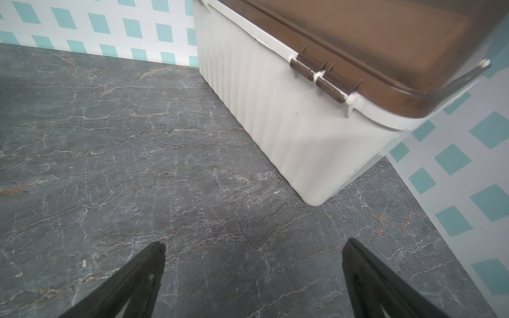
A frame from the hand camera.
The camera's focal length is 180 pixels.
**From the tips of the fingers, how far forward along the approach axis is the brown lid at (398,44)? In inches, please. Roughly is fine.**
2in.

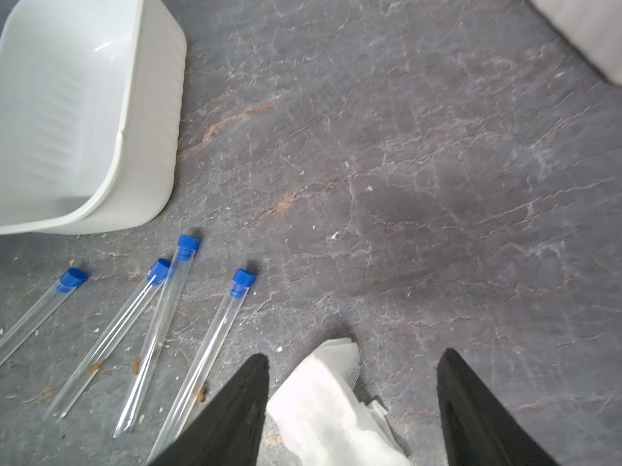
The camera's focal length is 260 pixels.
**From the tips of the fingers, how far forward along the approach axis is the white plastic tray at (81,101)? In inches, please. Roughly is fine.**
10in.

